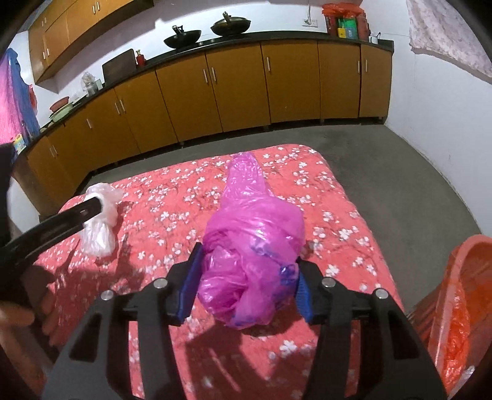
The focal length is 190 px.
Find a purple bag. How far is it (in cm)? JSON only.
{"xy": [253, 239], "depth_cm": 9.4}
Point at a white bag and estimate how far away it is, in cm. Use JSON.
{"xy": [98, 236], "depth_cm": 16.7}
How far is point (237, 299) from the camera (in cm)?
8.9
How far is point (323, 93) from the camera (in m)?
1.197
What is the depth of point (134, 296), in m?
0.067
